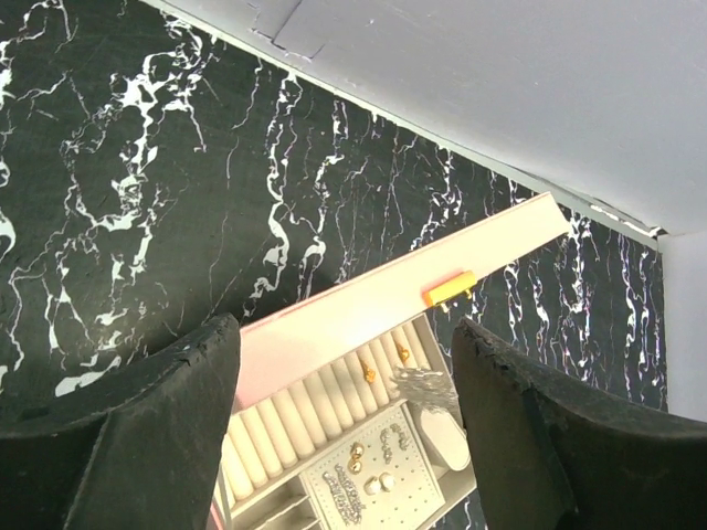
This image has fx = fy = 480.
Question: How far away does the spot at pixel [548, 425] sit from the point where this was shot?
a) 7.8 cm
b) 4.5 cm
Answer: a

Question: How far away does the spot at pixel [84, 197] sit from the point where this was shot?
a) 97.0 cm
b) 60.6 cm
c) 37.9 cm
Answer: c

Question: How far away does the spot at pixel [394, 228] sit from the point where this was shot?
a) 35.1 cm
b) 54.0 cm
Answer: b

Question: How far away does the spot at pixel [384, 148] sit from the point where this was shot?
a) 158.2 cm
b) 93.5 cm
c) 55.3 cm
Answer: c

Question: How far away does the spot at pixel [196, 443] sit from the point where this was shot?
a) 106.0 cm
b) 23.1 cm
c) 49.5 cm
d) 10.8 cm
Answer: d

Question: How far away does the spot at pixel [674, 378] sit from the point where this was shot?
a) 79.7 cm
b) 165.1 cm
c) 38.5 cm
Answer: a

